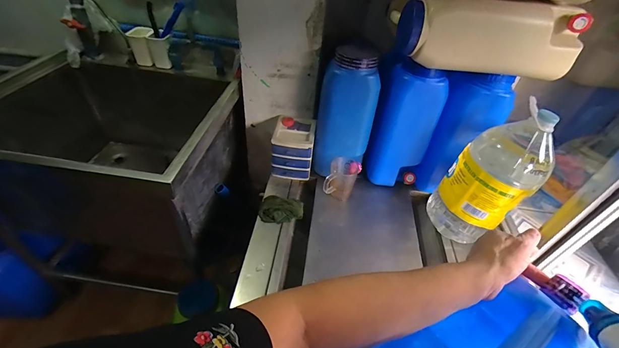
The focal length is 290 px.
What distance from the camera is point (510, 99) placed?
0.78 metres

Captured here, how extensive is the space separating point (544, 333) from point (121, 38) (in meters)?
1.45

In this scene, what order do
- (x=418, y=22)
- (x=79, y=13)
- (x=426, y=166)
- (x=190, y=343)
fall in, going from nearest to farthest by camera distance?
(x=190, y=343) < (x=418, y=22) < (x=426, y=166) < (x=79, y=13)

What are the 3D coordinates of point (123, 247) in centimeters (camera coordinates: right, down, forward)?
(-74.9, 29.7, 118.1)

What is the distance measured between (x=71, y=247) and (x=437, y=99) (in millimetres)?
1405

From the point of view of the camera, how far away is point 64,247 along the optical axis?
3.696ft

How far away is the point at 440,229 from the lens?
899mm

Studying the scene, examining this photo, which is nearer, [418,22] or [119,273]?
[418,22]

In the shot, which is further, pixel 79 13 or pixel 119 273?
pixel 119 273

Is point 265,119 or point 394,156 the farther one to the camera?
point 265,119

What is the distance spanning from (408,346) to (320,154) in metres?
0.72

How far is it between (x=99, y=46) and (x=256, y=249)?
0.98 meters

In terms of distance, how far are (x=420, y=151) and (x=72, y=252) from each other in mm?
1350

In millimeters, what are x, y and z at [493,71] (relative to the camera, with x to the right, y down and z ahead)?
(456, -254, 727)

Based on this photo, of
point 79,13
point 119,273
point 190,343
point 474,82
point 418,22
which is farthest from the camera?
point 119,273

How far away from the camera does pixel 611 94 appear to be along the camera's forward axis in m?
0.97

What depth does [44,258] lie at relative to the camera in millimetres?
1123

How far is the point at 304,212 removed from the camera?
0.94 m

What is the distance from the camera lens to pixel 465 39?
0.68 m

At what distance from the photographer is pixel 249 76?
95.9 centimetres

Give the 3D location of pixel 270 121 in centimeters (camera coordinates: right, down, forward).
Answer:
(-14.2, -19.0, 106.9)

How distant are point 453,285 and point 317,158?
0.71 m

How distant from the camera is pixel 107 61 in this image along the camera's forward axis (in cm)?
112.1
